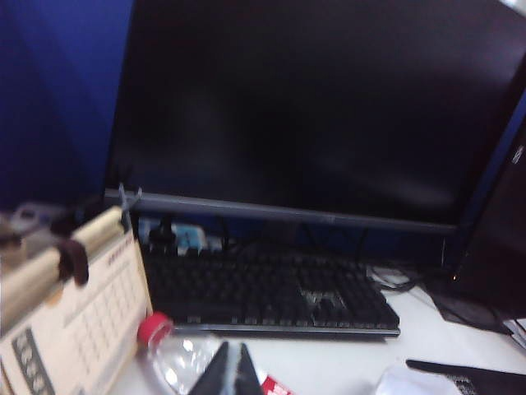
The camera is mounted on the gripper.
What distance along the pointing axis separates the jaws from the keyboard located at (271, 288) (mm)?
330
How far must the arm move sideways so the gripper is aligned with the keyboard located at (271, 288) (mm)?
right by 8
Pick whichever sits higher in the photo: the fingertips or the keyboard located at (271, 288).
the keyboard located at (271, 288)
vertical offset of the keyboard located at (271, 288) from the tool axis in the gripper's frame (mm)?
down by 282
